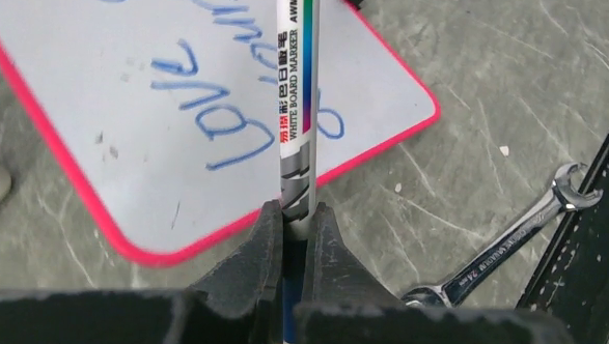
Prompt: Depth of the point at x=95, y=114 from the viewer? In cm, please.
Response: Approximately 23.8 centimetres.

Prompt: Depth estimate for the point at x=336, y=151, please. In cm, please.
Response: Approximately 30.2 centimetres.

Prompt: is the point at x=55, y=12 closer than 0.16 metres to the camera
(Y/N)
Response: N.

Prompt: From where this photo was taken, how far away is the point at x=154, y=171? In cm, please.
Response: Approximately 23.4 centimetres.

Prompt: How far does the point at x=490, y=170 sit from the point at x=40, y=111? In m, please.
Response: Approximately 0.346 metres.

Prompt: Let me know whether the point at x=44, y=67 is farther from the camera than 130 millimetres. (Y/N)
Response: Y.

